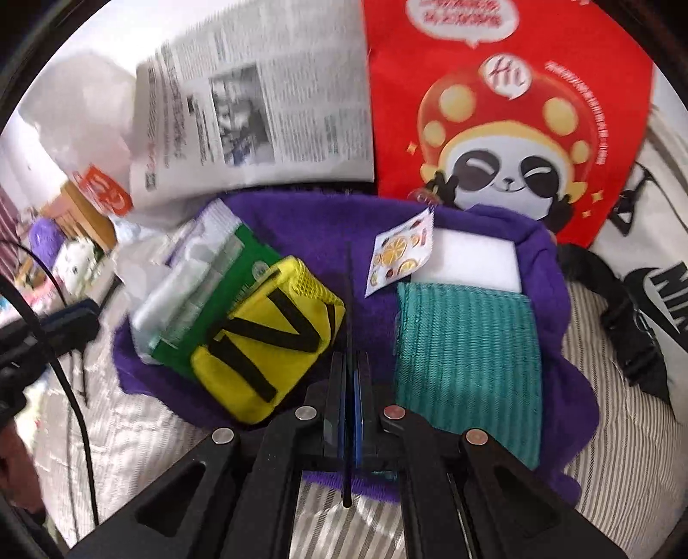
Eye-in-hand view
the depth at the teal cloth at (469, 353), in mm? Approximately 127 millimetres
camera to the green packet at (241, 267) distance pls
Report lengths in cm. Approximately 19.3 centimetres
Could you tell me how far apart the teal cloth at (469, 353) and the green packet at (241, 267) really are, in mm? Approximately 169 millimetres
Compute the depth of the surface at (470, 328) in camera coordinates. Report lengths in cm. Approximately 13.4 centimetres
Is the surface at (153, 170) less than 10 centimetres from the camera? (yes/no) No
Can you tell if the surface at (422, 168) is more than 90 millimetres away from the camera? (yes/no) Yes
